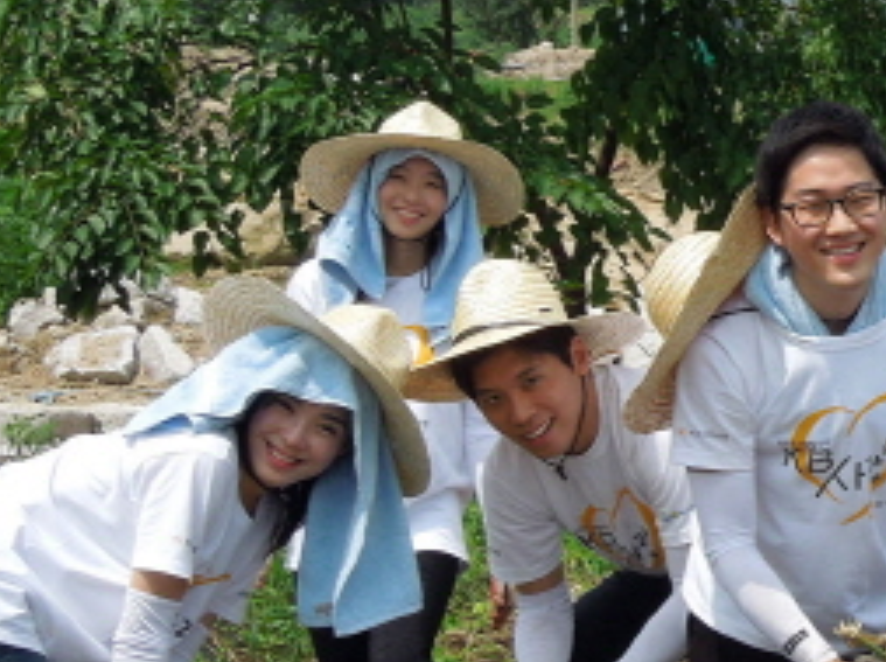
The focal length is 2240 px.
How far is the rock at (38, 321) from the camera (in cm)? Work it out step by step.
Endpoints: (8, 335), (59, 308)
True size ≈ 31.9 cm
Size in the image = √((59 − 8)² + (335 − 308)²) = 58 px
Distance from the camera = focal length × true size / size in the image = 2240 × 31.9 / 58 = 1232.0 cm
